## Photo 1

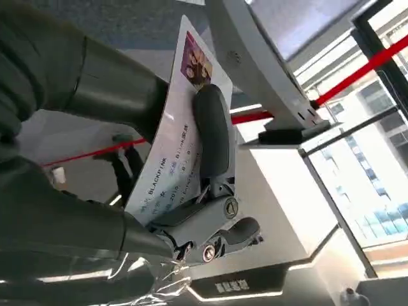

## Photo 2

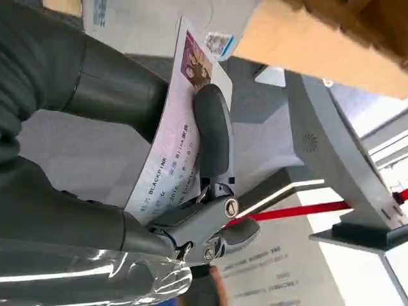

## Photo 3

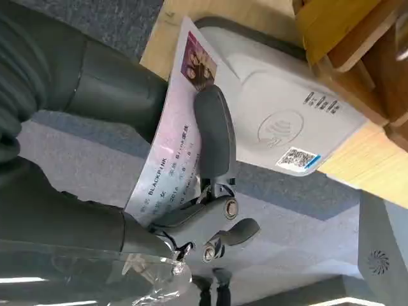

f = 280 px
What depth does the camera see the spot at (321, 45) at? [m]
0.11
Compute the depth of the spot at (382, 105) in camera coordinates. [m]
0.11
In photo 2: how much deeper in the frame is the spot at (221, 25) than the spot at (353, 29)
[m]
0.06
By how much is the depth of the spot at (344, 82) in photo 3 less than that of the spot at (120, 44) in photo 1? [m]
1.48
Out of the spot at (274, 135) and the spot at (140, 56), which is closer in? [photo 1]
spot at (274, 135)
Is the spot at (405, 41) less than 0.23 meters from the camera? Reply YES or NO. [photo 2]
YES
